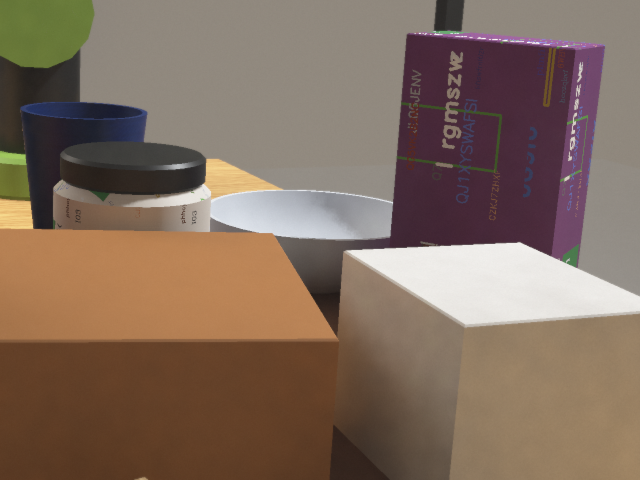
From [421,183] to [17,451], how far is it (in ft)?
0.98

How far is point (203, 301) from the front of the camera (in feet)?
1.45

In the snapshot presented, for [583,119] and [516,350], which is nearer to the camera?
[516,350]

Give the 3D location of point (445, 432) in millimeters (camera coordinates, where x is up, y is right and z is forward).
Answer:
(-71, 47, 412)

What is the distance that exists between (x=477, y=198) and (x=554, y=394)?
0.673 feet

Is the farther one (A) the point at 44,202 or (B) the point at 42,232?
(A) the point at 44,202

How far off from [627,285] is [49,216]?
3.44m

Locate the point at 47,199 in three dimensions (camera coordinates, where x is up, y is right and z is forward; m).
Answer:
(0.024, -0.161, 0.655)

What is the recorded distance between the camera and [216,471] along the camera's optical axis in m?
0.41

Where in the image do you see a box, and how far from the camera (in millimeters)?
(495, 141), 598 millimeters

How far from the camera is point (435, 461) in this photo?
0.42 metres

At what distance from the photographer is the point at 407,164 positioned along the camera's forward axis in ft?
2.05

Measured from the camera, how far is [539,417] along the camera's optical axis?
421mm

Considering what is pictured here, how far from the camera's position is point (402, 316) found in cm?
44.1

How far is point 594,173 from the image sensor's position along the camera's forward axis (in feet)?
20.00

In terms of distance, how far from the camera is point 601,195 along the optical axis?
17.970 feet

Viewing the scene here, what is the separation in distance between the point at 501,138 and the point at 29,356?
303mm

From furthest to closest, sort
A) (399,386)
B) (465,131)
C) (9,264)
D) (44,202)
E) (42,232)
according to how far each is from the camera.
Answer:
(44,202) → (465,131) → (42,232) → (9,264) → (399,386)
